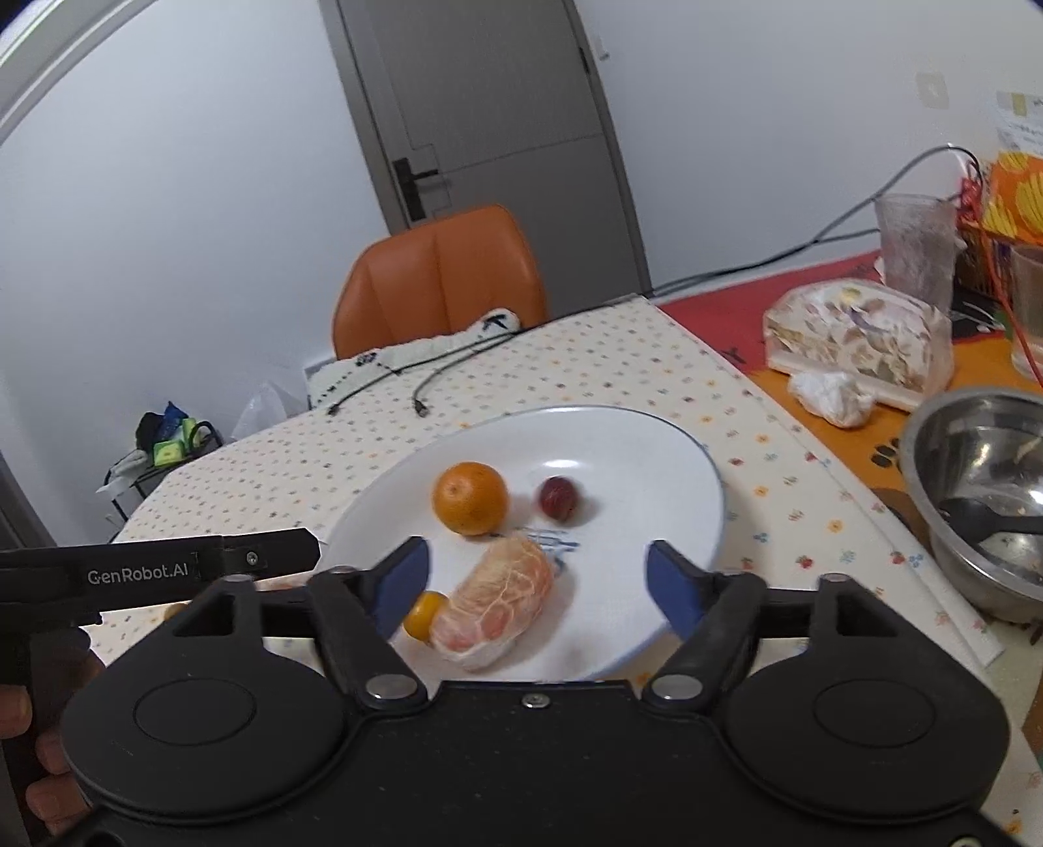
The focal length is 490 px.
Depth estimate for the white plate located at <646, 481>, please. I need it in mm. 255 mm.
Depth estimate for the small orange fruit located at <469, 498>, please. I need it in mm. 258 mm.
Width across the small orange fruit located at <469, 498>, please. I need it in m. 0.04 m.
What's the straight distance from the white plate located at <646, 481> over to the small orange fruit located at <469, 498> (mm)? 95 mm.
